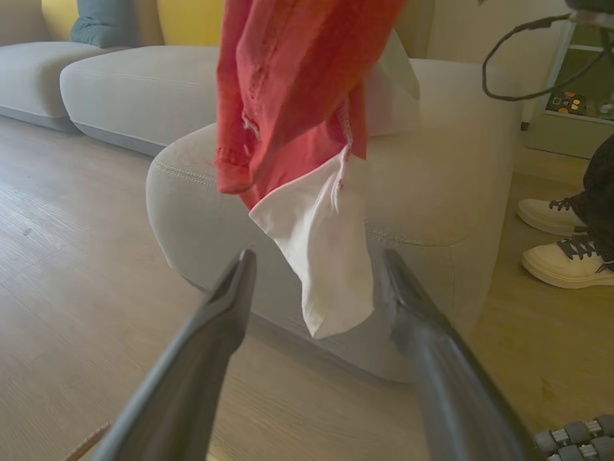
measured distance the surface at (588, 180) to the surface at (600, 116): 807mm
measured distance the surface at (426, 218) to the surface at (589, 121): 1386mm
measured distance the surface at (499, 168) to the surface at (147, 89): 1052mm
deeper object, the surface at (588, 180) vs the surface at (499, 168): the surface at (588, 180)
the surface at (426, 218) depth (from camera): 357mm
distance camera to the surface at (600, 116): 1187mm
